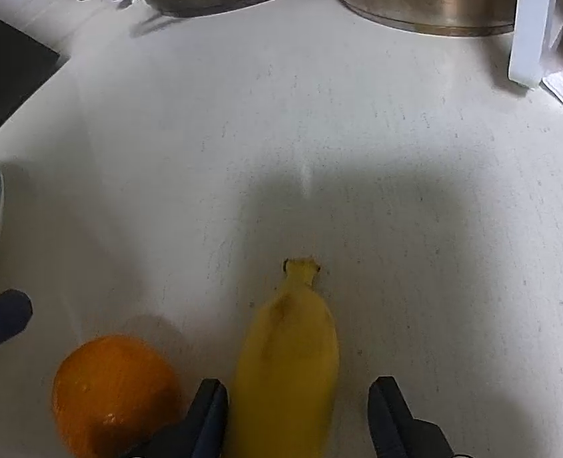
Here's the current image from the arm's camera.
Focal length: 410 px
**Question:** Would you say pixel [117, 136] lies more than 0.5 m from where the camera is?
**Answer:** No

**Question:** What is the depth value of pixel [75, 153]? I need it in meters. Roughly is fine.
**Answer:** Close to 0.24 m.

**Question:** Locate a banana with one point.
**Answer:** [281, 409]

